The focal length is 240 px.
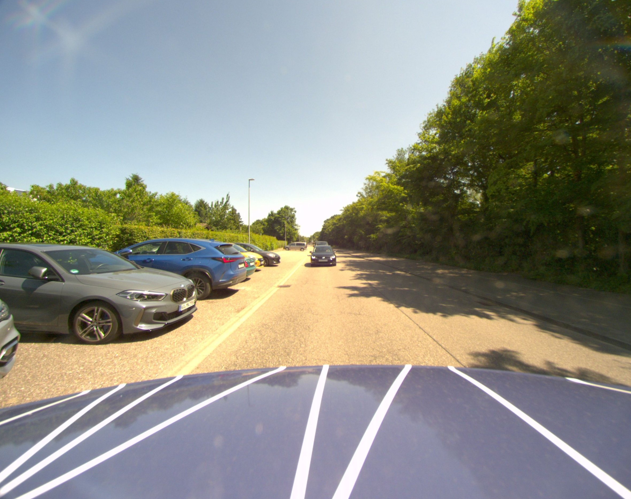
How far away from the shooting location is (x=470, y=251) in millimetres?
17202

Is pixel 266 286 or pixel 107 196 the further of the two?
pixel 107 196

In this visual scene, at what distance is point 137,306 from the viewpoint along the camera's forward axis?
3.97 m

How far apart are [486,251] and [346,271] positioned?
29.2 feet

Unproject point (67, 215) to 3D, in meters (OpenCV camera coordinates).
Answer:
(-8.16, -1.14, 8.47)

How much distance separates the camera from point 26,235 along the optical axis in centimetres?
733

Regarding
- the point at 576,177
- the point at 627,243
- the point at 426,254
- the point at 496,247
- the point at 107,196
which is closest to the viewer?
the point at 627,243

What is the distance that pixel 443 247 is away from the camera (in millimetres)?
21199

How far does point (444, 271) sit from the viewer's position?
14267mm

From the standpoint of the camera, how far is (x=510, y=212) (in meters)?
11.3

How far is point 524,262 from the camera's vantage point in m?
12.1

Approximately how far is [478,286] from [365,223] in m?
36.3

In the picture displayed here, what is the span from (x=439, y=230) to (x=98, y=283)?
797 inches

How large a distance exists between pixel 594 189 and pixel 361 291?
7.72 metres

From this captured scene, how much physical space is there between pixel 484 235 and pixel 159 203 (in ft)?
67.6

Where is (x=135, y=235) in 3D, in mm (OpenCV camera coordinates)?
(-8569, -702, 12091)

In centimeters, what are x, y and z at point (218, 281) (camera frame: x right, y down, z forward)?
(-254, 83, 663)

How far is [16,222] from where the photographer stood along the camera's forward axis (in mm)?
7032

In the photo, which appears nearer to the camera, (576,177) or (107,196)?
(576,177)

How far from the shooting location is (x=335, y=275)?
12.5 meters

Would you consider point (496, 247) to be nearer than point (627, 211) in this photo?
No

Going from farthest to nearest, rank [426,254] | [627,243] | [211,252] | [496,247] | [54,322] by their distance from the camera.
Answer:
[426,254] > [496,247] > [627,243] > [211,252] > [54,322]

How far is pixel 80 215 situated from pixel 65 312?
7.06m
